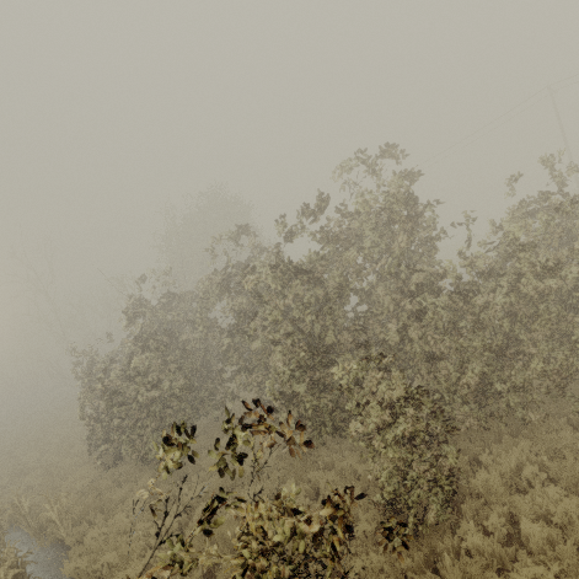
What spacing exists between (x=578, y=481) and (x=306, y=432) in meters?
5.84

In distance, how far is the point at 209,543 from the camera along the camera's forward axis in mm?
8556

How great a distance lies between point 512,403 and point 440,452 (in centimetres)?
282

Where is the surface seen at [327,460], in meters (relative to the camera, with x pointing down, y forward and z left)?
(4.48, 10.35, -1.00)

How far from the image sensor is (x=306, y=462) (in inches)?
398

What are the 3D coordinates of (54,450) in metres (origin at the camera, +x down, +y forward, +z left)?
(8.34, 20.62, 12.14)

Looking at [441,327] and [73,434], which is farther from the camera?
[73,434]

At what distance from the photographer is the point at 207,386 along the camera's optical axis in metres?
15.0

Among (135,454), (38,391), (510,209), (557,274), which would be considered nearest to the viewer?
(557,274)

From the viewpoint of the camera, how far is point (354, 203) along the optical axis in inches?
376

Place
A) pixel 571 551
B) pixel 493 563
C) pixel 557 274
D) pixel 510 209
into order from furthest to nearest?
pixel 510 209 > pixel 557 274 > pixel 493 563 > pixel 571 551

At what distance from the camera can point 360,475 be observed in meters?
9.75

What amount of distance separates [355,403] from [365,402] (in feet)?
0.88

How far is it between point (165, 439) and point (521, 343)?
31.8 ft

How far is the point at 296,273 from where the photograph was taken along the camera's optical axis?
9.80m

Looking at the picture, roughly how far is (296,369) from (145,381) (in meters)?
6.22

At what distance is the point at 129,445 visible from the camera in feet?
43.1

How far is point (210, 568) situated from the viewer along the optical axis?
27.3ft

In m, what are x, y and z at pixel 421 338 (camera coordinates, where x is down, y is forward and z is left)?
(1.13, 9.00, -3.02)

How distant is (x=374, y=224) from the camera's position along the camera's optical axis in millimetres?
10281

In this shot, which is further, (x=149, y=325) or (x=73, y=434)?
(x=73, y=434)

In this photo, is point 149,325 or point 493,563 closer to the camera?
point 493,563
